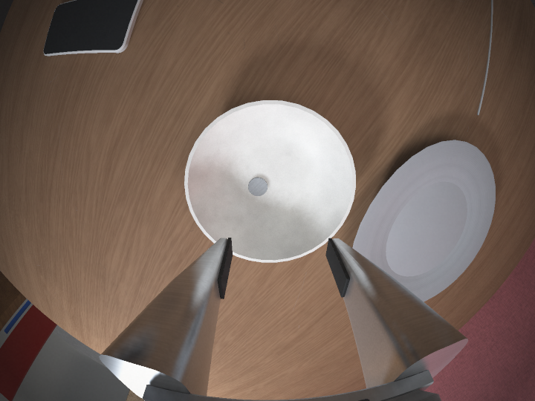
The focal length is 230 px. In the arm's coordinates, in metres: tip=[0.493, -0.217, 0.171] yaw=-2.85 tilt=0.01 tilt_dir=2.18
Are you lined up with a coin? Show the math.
Coin: pixel (258, 186)
Spot straight below the gripper: (274, 193)
Error right in the picture ≈ -0.016 m
Error up in the picture ≈ 0.007 m
Picture right, in the arm's axes = (cos(yaw), sin(yaw)) = (cos(-2.85), sin(-2.85)) = (-0.958, -0.287)
Picture up, in the arm's axes = (-sin(yaw), cos(yaw)) = (0.287, -0.958)
Move = error right × picture right + error up × picture up = -0.016 × (-0.958, -0.287) + 0.007 × (0.287, -0.958) = (0.017, -0.002) m
New position = tip + move = (0.493, -0.217) + (0.017, -0.002) = (0.510, -0.219) m
Length of the move = √(0.017² + (-0.002)²) = 0.017 m
Lined up (within 0.02 m)? 0.017 < 0.02, so yes
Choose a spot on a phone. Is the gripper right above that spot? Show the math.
Phone: pixel (95, 30)
Spot straight below the gripper: (274, 193)
Error right in the picture ≈ -0.186 m
Error up in the picture ≈ 0.182 m
Picture right, in the arm's axes = (cos(yaw), sin(yaw)) = (cos(-2.85), sin(-2.85)) = (-0.958, -0.287)
Picture up, in the arm's axes = (-sin(yaw), cos(yaw)) = (0.287, -0.958)
Move = error right × picture right + error up × picture up = -0.186 × (-0.958, -0.287) + 0.182 × (0.287, -0.958) = (0.230, -0.121) m
New position = tip + move = (0.493, -0.217) + (0.230, -0.121) = (0.723, -0.338) m
Length of the move = √(0.230² + (-0.121)²) = 0.260 m
Lined up (within 0.02 m)? 0.260 ≥ 0.02, so no
